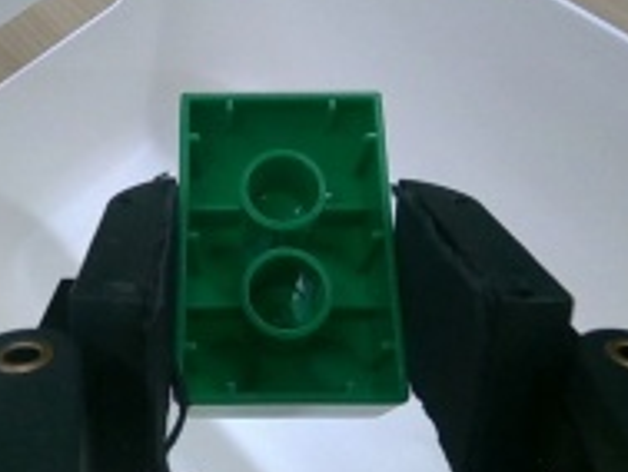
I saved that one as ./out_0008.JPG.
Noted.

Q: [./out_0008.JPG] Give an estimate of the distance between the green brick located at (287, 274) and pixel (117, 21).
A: 22.9 centimetres
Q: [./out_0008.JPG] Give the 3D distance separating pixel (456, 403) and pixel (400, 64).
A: 21.4 centimetres
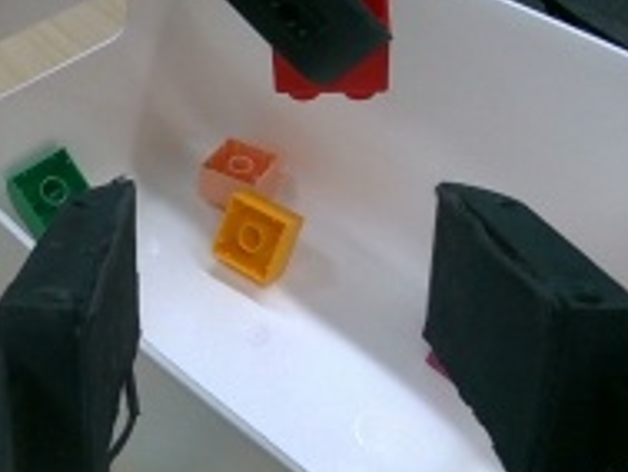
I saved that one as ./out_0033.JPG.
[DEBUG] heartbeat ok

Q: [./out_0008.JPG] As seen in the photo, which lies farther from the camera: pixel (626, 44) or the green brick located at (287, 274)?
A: Pixel (626, 44)
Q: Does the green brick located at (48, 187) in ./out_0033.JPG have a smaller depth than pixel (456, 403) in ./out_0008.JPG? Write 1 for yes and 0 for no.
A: 0
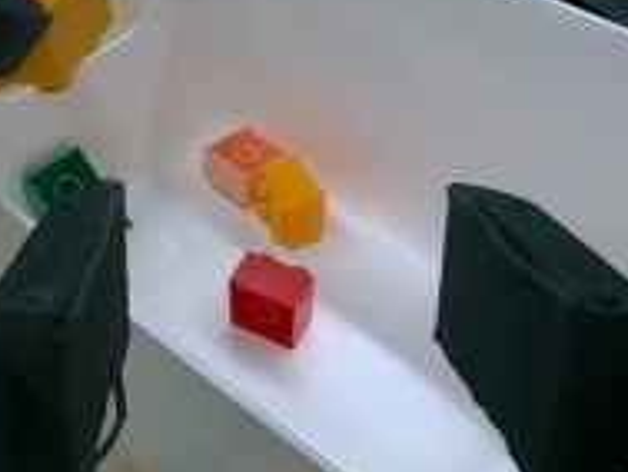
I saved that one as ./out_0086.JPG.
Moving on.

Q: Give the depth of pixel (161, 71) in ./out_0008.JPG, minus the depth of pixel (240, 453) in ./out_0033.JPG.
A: 17.8 centimetres
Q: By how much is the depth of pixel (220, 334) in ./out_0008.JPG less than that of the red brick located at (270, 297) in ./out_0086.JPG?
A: 20.4 centimetres
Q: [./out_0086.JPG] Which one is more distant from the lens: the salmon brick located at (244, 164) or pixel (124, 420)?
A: The salmon brick located at (244, 164)
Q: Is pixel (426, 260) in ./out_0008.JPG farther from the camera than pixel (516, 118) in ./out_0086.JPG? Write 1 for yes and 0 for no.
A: 0
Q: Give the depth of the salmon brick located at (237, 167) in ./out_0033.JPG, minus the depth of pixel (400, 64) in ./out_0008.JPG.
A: 8.5 centimetres
